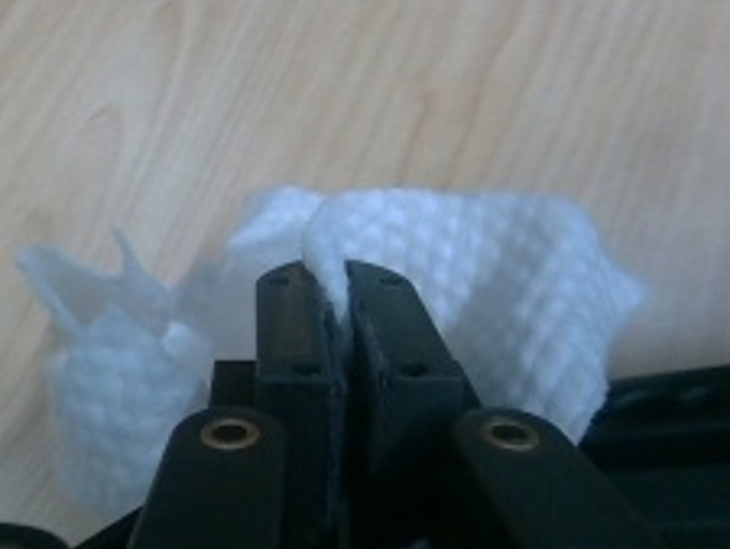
> what is distance of point (121, 368) to the camera
[centimeters] Round it. Write numbers in words.
twelve centimetres
> what is distance of point (692, 43) to the camera
[centimeters] Round it. Write numbers in words.
twenty-six centimetres
> what is distance of point (705, 313) to the camera
[centimeters] Round it. Write numbers in words.
twenty-two centimetres
> what is distance of point (478, 268) to the camera
[centimeters] Round it. Write numbers in words.
twelve centimetres
> what is distance of point (517, 4) to the camera
[centimeters] Round it. Write numbers in words.
twenty-six centimetres
> what is distance of point (572, 102) to the camera
[centimeters] Round it. Write numbers in words.
twenty-five centimetres
> Roughly how far is point (111, 362) from point (705, 313) in the actual scene in centimeters? Round it. Write numbers in words.
seventeen centimetres
